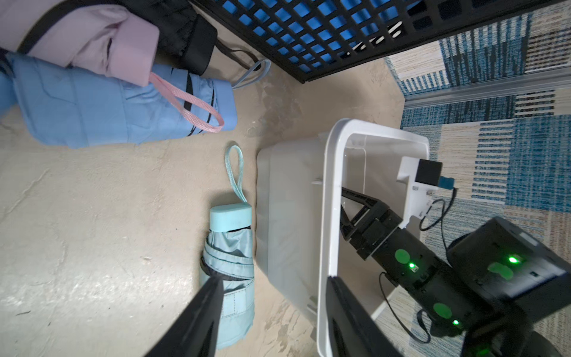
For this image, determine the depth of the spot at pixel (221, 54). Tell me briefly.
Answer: It's roughly 24.2 cm from the lens.
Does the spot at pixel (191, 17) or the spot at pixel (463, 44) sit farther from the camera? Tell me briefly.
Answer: The spot at pixel (463, 44), I'd say.
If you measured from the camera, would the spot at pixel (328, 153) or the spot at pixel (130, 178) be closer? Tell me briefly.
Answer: Going with the spot at pixel (328, 153).
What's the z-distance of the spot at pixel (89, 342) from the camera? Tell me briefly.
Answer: I'd say 18.0 cm.
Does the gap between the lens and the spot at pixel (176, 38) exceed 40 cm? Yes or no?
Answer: No.
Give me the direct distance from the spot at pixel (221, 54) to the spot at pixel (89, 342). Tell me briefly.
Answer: Looks like 30.4 cm.
